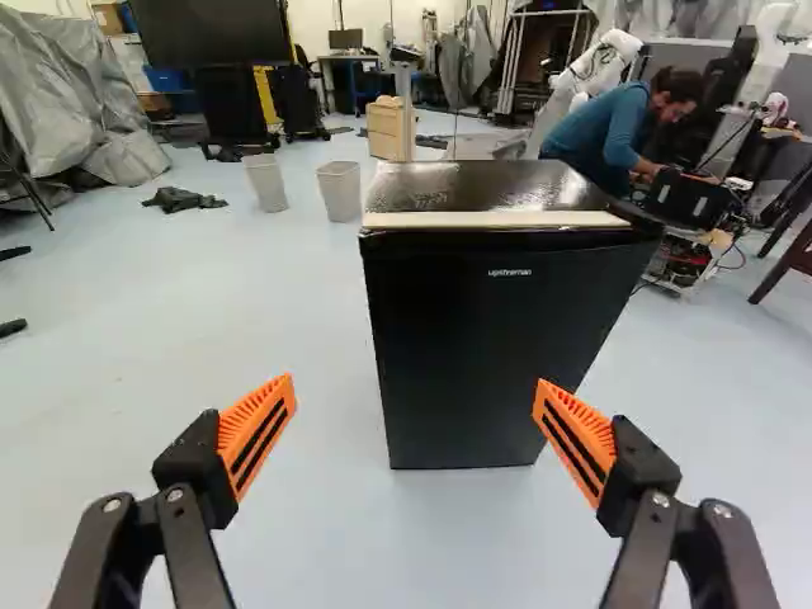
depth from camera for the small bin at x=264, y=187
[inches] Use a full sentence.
In camera coordinates, the small bin at x=264, y=187 has a depth of 90.3 inches.
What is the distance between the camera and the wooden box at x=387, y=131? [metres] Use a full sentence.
The camera sees the wooden box at x=387, y=131 at a depth of 3.320 metres.
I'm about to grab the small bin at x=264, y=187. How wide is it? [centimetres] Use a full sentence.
From the image, the width of the small bin at x=264, y=187 is estimated at 24.0 centimetres.
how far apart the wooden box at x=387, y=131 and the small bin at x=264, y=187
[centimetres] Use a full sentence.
The real-world distance between the wooden box at x=387, y=131 and the small bin at x=264, y=187 is approximately 169.4 centimetres.
